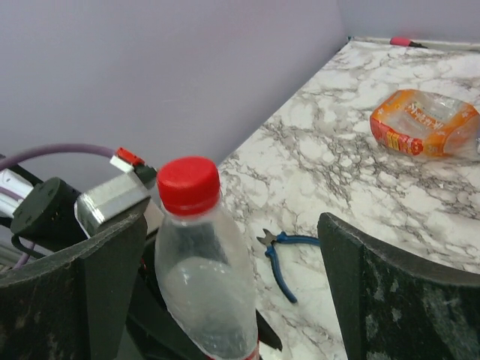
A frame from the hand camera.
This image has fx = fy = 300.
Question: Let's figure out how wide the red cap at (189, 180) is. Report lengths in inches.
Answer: approximately 1.2in

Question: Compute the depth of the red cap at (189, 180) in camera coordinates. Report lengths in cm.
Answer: approximately 14.0cm

